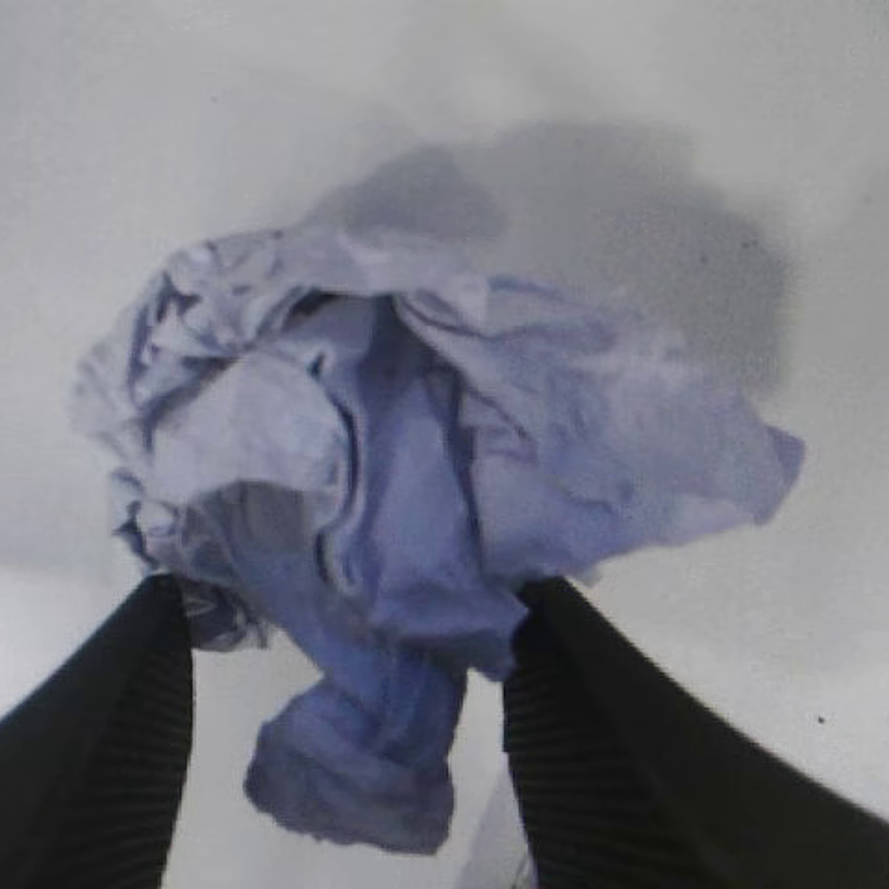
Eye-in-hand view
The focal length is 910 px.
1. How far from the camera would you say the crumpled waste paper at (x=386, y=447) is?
94 mm
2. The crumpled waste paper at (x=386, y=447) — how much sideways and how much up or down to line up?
right by 4 mm and up by 31 mm
